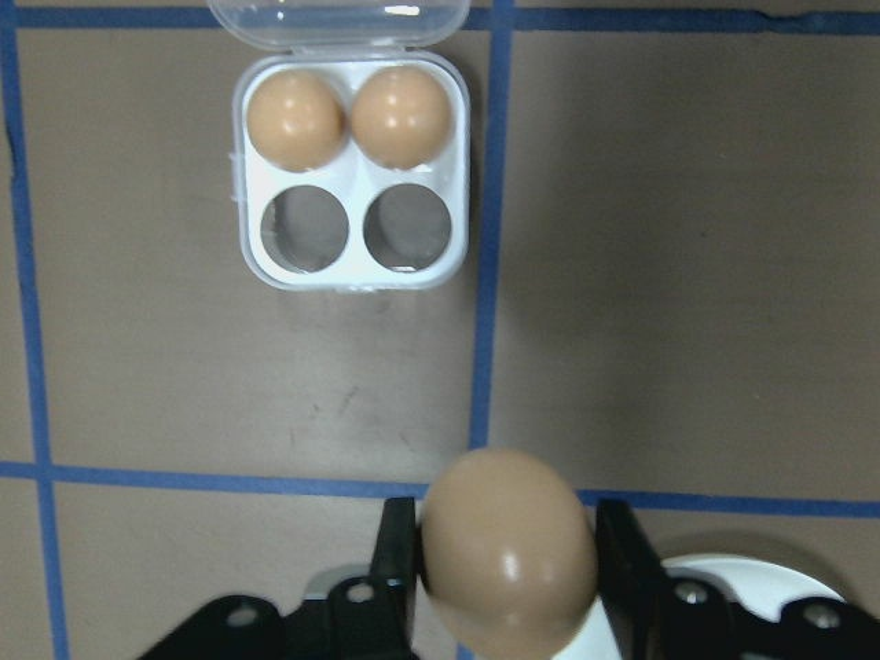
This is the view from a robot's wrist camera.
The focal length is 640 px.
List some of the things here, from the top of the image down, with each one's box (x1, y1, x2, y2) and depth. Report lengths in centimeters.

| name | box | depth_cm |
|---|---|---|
| clear plastic egg carton | [209, 0, 470, 292] | 28.4 |
| white plate | [554, 554, 842, 660] | 33.3 |

